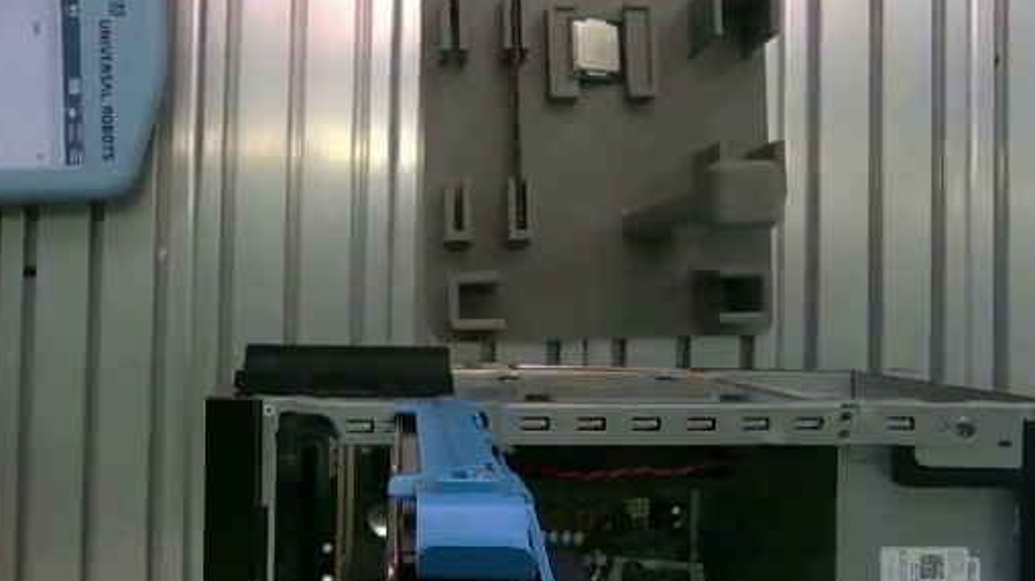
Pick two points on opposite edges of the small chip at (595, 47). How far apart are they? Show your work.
Physical span ≈ 3.5 cm
Opposite edges: (595, 19), (595, 78)
Apparent span = 78 - 19 = 59 px
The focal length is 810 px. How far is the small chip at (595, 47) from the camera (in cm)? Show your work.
Depth = focal length · physical span / apparent span = 810 · 3.5 / 59 = 48.1 cm
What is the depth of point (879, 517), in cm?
33.3
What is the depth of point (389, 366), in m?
0.343
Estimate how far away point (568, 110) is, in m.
0.486
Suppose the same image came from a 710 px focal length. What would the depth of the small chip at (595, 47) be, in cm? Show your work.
Depth = focal length · physical span / apparent span = 710 · 3.5 / 59 = 42.1 cm
